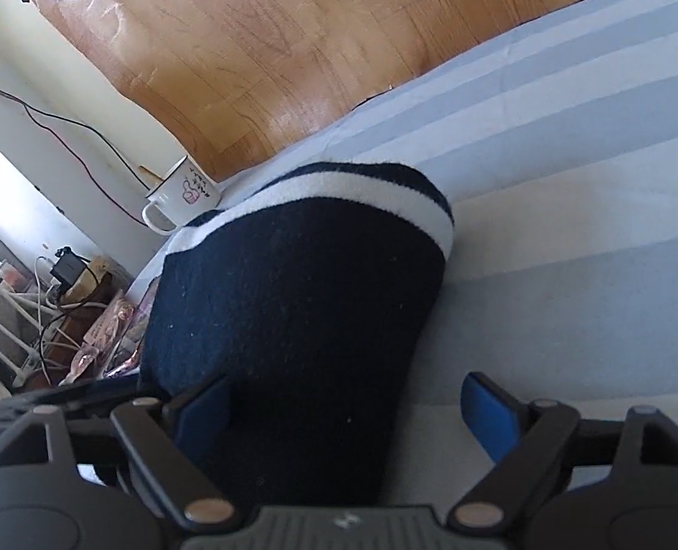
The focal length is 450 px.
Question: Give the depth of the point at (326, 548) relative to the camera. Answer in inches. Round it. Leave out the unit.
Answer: 2

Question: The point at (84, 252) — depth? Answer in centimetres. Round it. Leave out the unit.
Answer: 79

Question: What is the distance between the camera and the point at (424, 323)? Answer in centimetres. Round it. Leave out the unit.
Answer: 18

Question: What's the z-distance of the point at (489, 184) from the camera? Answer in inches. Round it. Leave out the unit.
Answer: 9

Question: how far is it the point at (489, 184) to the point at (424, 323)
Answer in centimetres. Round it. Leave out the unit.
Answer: 10

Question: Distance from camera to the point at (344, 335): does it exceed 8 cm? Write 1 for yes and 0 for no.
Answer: 1

